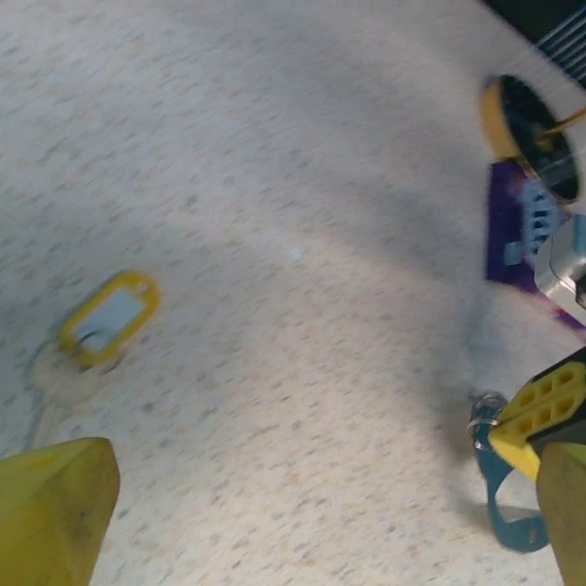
### From the camera's view, which side of the yellow-headed key @ 110,318 should I push, right or left, to slide it away from the purple packet @ 528,232?
right

### Subtracting the camera distance of the yellow-headed key @ 110,318 from that of the purple packet @ 528,232, is the result negative or positive?
positive

### Suppose the image is mirrored across its horizontal midline. Is the purple packet @ 528,232 then right or left of centre?
right

